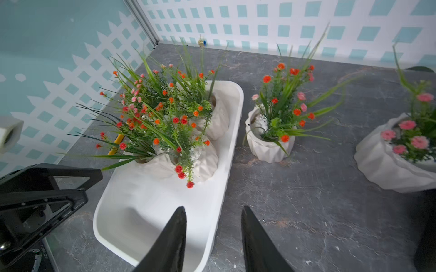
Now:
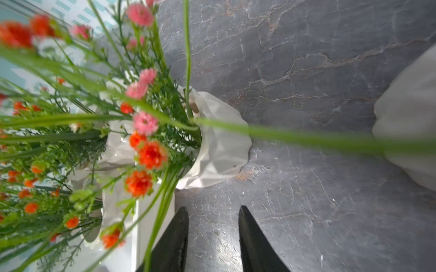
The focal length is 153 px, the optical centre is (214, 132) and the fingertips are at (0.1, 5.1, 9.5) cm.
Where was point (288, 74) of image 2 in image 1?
[319, 121]
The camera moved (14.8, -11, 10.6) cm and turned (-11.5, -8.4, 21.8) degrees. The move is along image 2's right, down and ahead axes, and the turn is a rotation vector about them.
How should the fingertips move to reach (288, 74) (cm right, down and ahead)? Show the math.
Match in image 1: (319, 121)
Lens distortion: small
Corrected for the turn = (319, 121) rotated by (11.5, 8.4, -21.8) degrees = (344, 35)
Disparity in x = 344 − 288 = 56 px
Pixels from centre = 344 − 214 = 130 px
Depth = (focal length × move right − pixels from centre × move ahead) ÷ disparity = (153 × 14.8 − 130 × 10.6) ÷ 56 = (2264.4 − 1378) ÷ 56 = 886.4 ÷ 56 = 15.8 cm
Right of the camera ≈ 7.7 cm
Down from the camera ≈ -5.6 cm
From the fingertips = (right, down, depth) − fingertips = (7.7, -5.6, 15.8) − (0.1, 5.1, 9.5) = (7.6, -10.7, 6.3) cm
Between the fingers? no
